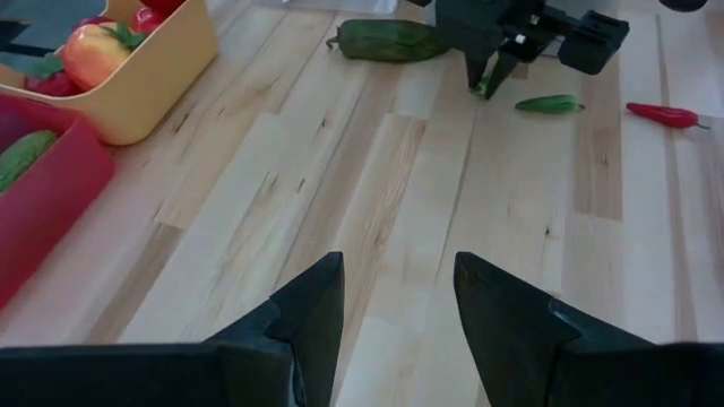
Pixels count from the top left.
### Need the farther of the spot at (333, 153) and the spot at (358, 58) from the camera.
the spot at (358, 58)

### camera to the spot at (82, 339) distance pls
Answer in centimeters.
about 28.0 centimetres

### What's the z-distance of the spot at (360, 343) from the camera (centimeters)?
about 26.2 centimetres

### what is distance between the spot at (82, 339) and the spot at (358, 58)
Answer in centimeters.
about 37.5 centimetres

